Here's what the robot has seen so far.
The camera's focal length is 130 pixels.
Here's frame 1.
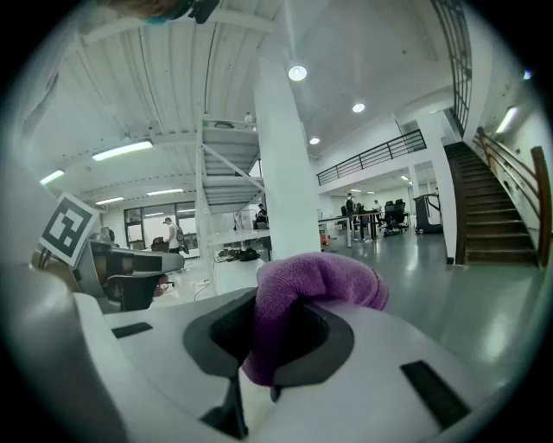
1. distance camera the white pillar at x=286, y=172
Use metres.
Depth: 0.721 m.
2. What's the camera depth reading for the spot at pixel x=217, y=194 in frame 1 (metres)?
The depth is 1.198 m.
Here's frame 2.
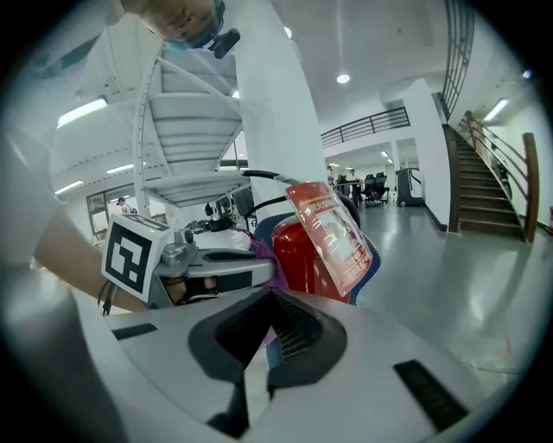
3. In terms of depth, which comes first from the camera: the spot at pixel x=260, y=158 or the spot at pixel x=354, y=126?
The spot at pixel x=260, y=158, I think.
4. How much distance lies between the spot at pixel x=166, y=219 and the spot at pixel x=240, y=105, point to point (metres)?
I get 5.042 m.
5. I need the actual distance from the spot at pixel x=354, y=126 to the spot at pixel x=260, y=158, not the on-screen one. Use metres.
roughly 5.733 m
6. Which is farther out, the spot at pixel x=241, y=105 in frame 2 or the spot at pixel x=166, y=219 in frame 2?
The spot at pixel x=166, y=219 in frame 2 is further away.
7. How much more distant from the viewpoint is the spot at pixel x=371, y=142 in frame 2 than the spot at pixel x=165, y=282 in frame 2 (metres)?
The gap is 3.473 m.
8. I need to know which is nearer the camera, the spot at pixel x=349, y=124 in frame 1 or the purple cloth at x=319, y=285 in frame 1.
the purple cloth at x=319, y=285 in frame 1
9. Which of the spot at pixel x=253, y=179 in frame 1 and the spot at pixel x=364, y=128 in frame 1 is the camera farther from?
The spot at pixel x=364, y=128 in frame 1 is farther.
